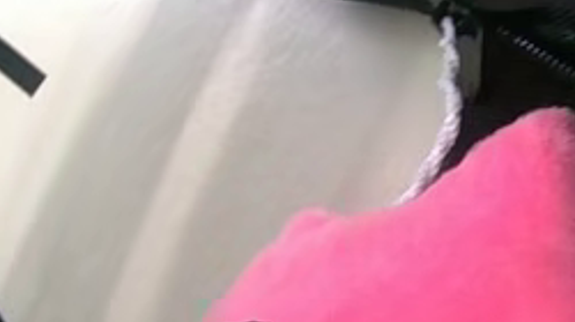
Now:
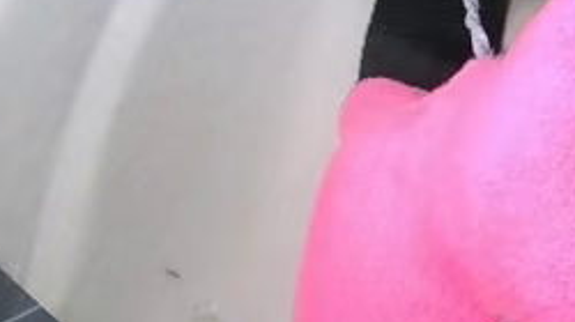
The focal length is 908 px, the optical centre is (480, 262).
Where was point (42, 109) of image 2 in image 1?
[109, 222]
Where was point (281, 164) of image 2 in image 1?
hidden
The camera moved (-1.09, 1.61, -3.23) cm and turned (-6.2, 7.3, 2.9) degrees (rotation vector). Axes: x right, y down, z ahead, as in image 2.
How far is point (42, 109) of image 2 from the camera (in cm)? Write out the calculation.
Match in image 1: (109, 222)
Lens distortion: small
Without the rotation = (109, 222) rotated by (6.2, -7.3, -2.9) degrees = (-43, 140)
Disparity in x = -43 − 42 = -85 px
Pixels from centre = -43 − 480 = -523 px
Depth = (focal length × move right − pixels from centre × move ahead) ÷ disparity = (908 × (-1.09) − (-523) × (-3.23)) ÷ (-85) = (-989.72 − 1689.29) ÷ (-85) = -2679.01 ÷ (-85) = 31.5 cm
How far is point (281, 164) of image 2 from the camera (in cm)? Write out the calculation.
Match in image 1: hidden, so can't triangulate
Estimated depth ≈ 24.2 cm
